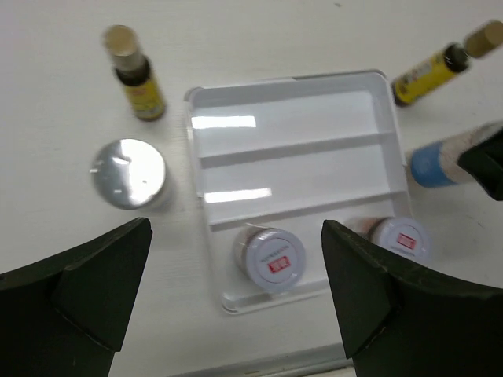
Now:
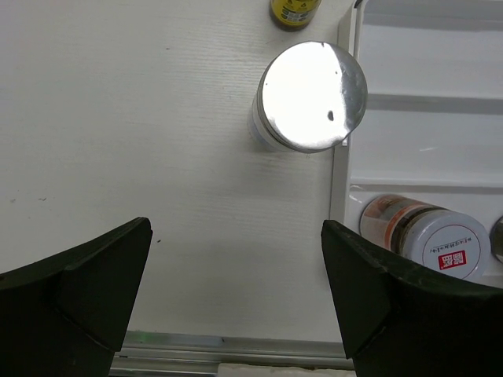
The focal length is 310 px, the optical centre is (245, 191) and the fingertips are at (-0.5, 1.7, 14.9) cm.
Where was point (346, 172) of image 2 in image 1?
[204, 217]
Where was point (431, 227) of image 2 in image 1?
[256, 243]
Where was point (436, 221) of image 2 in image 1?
[262, 238]
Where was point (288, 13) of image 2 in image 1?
[139, 112]
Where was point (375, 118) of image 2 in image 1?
[220, 173]
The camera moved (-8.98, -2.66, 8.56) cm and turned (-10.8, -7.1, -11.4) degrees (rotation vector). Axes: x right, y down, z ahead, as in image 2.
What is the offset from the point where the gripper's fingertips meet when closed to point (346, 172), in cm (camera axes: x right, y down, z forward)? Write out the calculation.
In image 1: (204, 217)
Lens distortion: small
Without the rotation = (204, 217) rotated by (10.8, 7.1, 11.4) degrees = (244, 154)
Parallax in x = 244 - 346 = -102 px
Pixels from centre = 244 - 245 = -1 px
Depth = (focal length * move right - pixels from centre * move ahead) / parallax = (310 * (-8.98) - (-1) * 8.56) / (-102) = (-2783.8 - (-8.56)) / (-102) = -2775.24 / (-102) = 27.2 cm
Right of the camera = (x - centre x) * depth / focal length = (346 - 245) * 27.2 / 310 = 8.9 cm
Down from the camera = (y - centre y) * depth / focal length = (172 - 191) * 27.2 / 310 = -1.7 cm
From the fingertips = (right, down, depth) - fingertips = (8.9, -1.7, 27.2) - (-0.5, 1.7, 14.9) = (9.4, -3.4, 12.3) cm
Between the fingers? no
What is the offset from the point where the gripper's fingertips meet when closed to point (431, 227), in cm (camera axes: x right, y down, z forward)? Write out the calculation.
In image 1: (256, 243)
Lens distortion: small
Without the rotation = (256, 243) rotated by (10.8, 7.1, 11.4) degrees = (290, 190)
Parallax in x = 290 - 431 = -141 px
Pixels from centre = 290 - 245 = 45 px
Depth = (focal length * move right - pixels from centre * move ahead) / parallax = (310 * (-8.98) - 45 * 8.56) / (-141) = (-2783.8 - 385.2) / (-141) = -3169 / (-141) = 22.5 cm
Right of the camera ≈ 13.7 cm
Down from the camera ≈ 2.6 cm
From the fingertips = (right, down, depth) - fingertips = (13.7, 2.6, 22.5) - (-0.5, 1.7, 14.9) = (14.2, 0.9, 7.6) cm
Between the fingers? no
